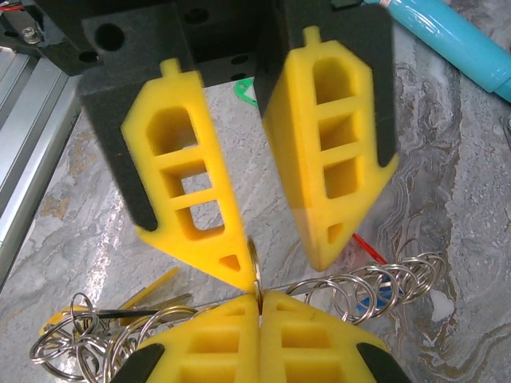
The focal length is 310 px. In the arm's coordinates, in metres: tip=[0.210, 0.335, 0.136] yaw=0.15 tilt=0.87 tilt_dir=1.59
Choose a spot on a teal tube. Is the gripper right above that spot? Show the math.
Teal tube: pixel (455, 41)
Where the gripper would land: (232, 320)
Error right in the image ≈ 0.203 m
Error up in the image ≈ 0.238 m
Image right, in the arm's axes = (cos(yaw), sin(yaw)) = (cos(0.15), sin(0.15)) = (0.989, 0.149)
Image up, in the arm's axes = (-sin(yaw), cos(yaw)) = (-0.149, 0.989)
Move = error right * image right + error up * image up = 0.203 * (0.989, 0.149) + 0.238 * (-0.149, 0.989) = (0.165, 0.266) m
Target = tip + move = (0.210, 0.335) + (0.165, 0.266) = (0.375, 0.601) m
Length of the move = sqrt(0.165^2 + 0.266^2) = 0.313 m
Lined up (within 0.02 m)? 0.313 >= 0.02, so no
